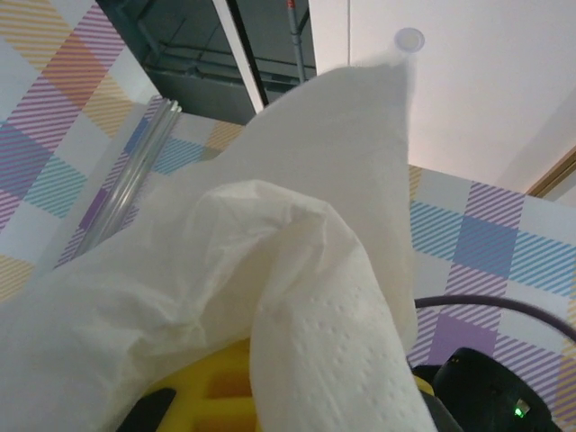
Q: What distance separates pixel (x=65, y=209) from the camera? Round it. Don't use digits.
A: Sixty-two centimetres
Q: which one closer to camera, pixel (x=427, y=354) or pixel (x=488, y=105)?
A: Pixel (x=427, y=354)
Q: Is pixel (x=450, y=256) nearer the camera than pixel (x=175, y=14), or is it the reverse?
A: Pixel (x=450, y=256)
